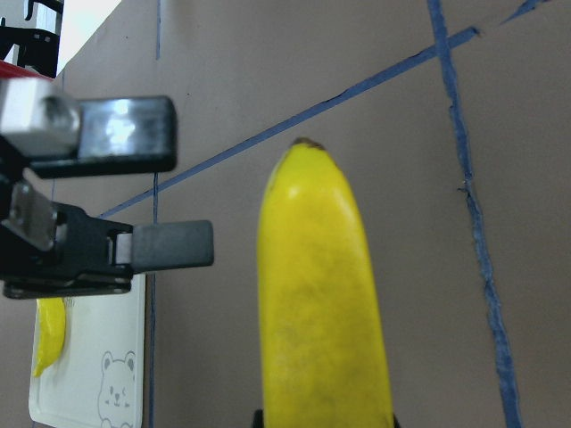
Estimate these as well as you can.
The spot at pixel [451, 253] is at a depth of 27.7 centimeters.
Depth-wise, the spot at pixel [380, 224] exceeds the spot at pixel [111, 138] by 19.0 centimeters.
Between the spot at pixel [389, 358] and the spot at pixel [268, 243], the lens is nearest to the spot at pixel [268, 243].
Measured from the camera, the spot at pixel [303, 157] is 12.9 centimeters away.
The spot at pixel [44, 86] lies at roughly 11.8 centimeters from the camera.
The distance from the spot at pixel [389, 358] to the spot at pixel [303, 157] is 21.8 centimeters.
